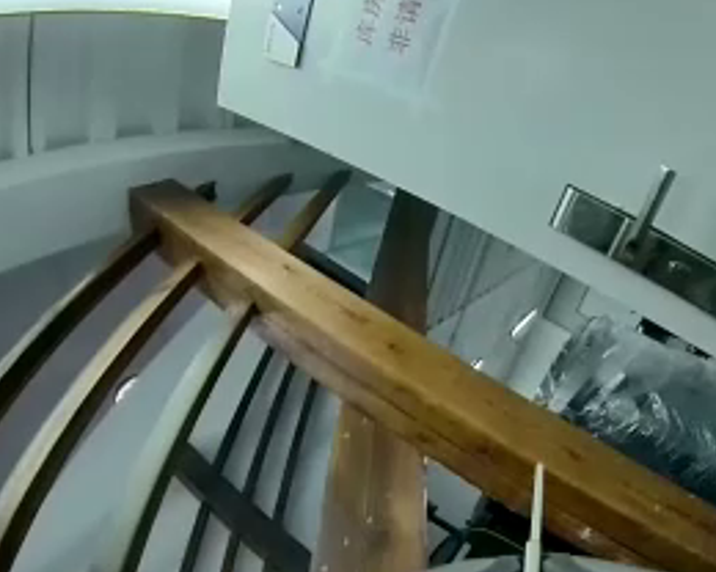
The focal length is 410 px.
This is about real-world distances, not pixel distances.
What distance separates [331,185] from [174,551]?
1.84 m

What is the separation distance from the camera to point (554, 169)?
577 mm

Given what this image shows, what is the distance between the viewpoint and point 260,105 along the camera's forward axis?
3.224 ft

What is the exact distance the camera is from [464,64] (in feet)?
2.07

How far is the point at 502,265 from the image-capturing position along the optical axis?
3910 mm

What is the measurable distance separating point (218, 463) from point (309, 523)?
0.57 meters

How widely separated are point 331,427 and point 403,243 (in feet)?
4.57

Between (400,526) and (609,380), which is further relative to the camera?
(609,380)

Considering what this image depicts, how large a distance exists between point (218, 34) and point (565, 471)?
181.0cm

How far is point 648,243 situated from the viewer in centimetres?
49.7

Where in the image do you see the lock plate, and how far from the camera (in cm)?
(665,259), 48.7 cm

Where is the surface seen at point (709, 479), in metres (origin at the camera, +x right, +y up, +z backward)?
(0.985, -0.560, -0.822)

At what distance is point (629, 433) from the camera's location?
996mm

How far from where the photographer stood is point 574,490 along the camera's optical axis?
60.0 cm

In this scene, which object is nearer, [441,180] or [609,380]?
[441,180]

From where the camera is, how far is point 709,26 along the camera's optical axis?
372 millimetres

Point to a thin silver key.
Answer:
(532, 554)

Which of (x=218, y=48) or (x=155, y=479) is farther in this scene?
(x=218, y=48)

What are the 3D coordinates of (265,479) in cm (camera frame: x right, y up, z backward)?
(-54.6, -100.7, -220.5)
